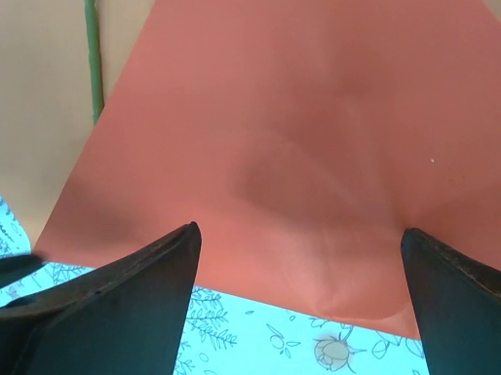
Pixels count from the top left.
* **range to the bright orange thin paper sheet near 314,105 from gripper tips:** 2.1 inches
